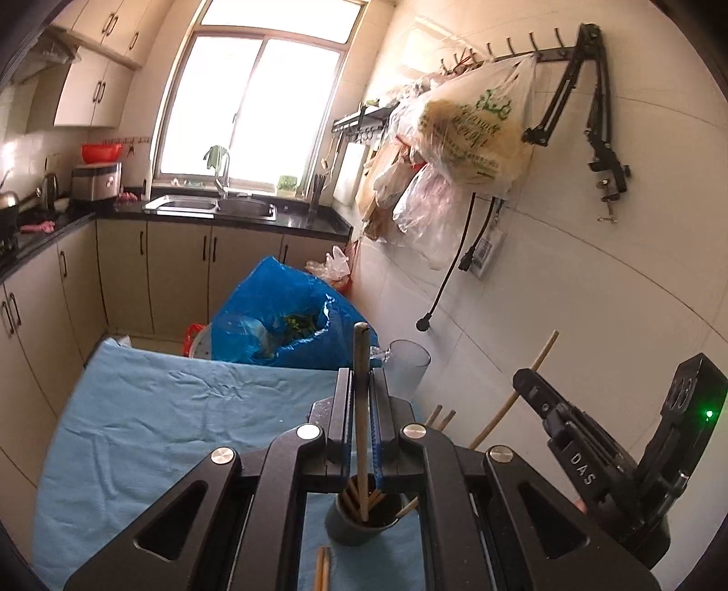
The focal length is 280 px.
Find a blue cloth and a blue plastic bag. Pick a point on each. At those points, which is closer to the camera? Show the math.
Blue cloth: pixel (142, 415), depth: about 33.6 cm
Blue plastic bag: pixel (256, 329), depth: about 74.4 cm
Compare the depths: 33.6 < 74.4
Closer: blue cloth
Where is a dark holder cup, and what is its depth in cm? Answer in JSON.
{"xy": [345, 528], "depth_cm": 25.3}
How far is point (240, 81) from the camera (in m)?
1.31
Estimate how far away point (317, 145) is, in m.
1.64
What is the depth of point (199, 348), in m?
0.80
